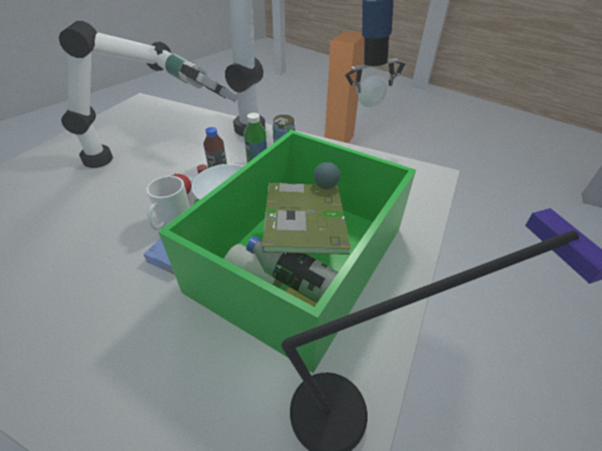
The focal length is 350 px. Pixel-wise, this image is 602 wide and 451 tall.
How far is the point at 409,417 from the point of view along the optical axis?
1352mm

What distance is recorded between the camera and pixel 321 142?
781 millimetres

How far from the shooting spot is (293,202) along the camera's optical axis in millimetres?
707

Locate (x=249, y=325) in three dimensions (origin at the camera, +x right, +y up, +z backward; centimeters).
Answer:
(-8.8, -17.2, -60.3)

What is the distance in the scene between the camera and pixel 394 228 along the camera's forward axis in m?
0.76

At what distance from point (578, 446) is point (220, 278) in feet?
5.05

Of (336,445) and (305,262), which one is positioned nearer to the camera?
(336,445)

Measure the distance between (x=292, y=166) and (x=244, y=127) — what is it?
0.33 m

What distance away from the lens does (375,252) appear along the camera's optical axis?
660 millimetres

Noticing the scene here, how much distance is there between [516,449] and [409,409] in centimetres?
38.5

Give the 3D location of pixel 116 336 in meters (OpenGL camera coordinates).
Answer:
(-0.327, -0.197, -0.623)

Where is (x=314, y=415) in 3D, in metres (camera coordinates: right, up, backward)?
(0.020, -0.279, -0.516)

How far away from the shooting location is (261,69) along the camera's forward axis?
1.04 meters

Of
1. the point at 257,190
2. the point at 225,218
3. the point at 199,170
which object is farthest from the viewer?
the point at 199,170

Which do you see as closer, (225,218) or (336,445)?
(336,445)

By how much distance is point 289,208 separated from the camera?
0.69 m

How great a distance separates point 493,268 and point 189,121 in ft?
3.58

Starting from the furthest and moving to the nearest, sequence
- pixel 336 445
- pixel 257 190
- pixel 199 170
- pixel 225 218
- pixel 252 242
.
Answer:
1. pixel 199 170
2. pixel 257 190
3. pixel 225 218
4. pixel 252 242
5. pixel 336 445

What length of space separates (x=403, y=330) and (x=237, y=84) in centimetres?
80.0

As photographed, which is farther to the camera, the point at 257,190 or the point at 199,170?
the point at 199,170

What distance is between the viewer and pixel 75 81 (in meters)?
0.84

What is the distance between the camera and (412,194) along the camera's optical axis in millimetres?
924

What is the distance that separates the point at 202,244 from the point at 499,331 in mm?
1522
